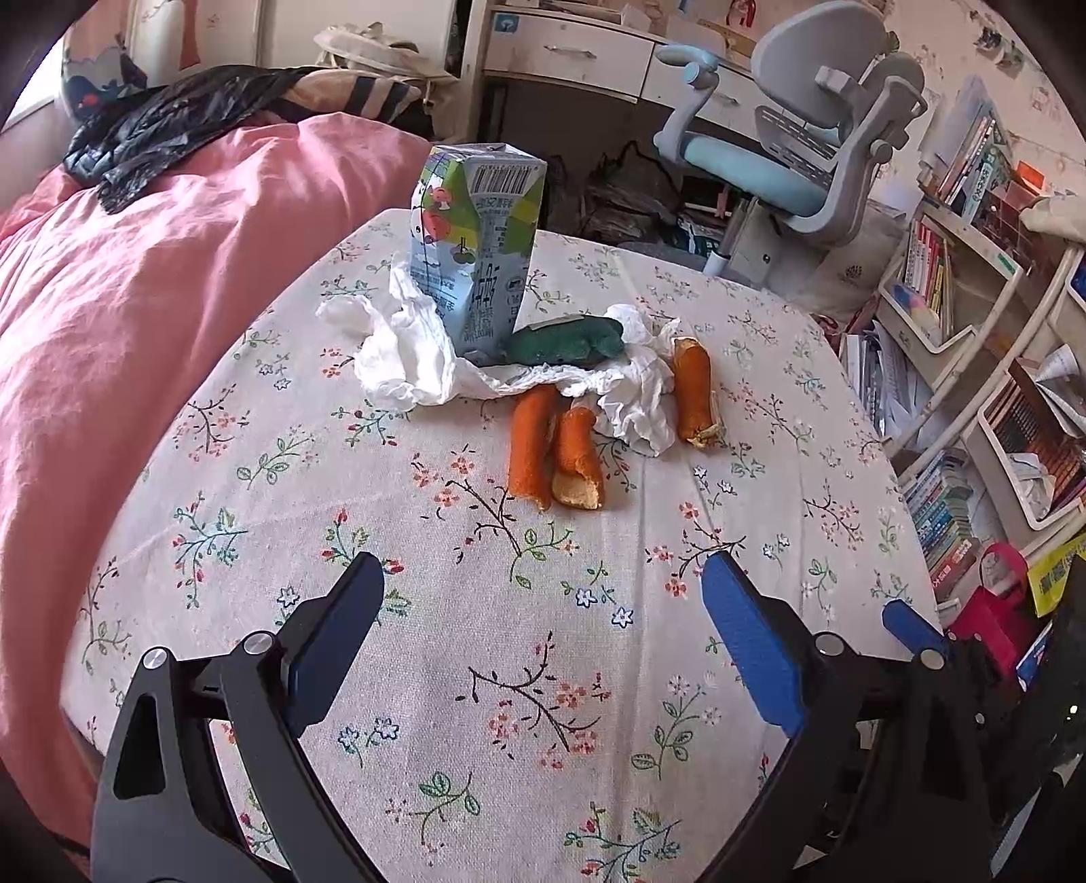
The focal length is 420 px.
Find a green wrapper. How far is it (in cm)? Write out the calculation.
Location: (567, 344)
Opposite edges: (506, 341), (624, 341)
Size in pixels = 624 - 506 = 118 px
True size ≈ 6.5 cm
Depth = focal length × true size / size in pixels = 420 × 6.5 / 118 = 23.1 cm
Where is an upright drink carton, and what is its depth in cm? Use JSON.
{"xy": [476, 252], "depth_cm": 18.1}
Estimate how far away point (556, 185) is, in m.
1.22
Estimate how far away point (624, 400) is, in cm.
21.0
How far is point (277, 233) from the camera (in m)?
0.27
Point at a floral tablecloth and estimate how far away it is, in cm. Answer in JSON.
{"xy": [476, 646], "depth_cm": 14.4}
